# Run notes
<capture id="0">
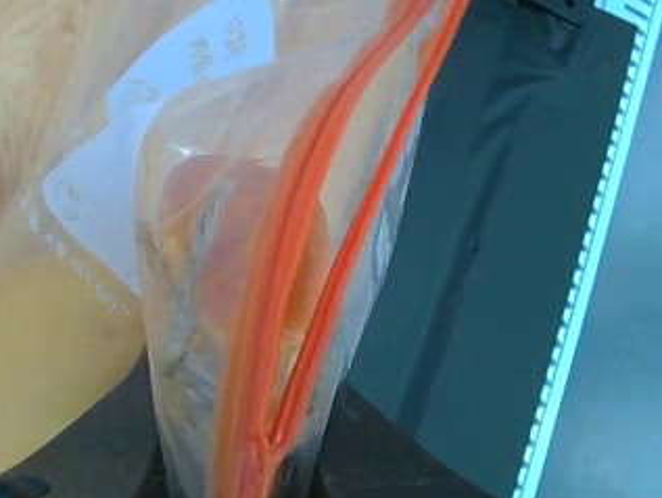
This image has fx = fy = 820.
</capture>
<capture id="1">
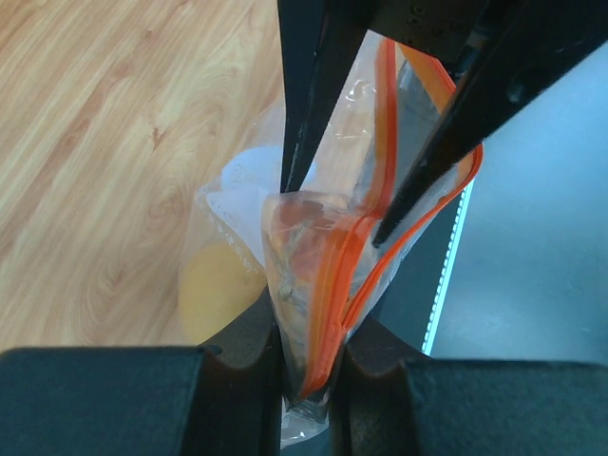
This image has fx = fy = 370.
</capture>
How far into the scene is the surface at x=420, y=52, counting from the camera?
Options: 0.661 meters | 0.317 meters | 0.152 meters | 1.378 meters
0.152 meters
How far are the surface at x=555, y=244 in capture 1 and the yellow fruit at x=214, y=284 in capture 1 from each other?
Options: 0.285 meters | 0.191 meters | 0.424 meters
0.424 meters
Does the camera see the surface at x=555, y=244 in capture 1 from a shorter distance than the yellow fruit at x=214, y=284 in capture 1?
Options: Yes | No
No
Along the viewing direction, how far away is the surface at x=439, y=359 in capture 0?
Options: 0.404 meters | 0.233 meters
0.404 meters
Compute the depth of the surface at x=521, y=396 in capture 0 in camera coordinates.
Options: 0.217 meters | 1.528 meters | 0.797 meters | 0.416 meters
0.416 meters
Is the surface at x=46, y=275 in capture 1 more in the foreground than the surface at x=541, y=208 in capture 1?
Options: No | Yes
Yes
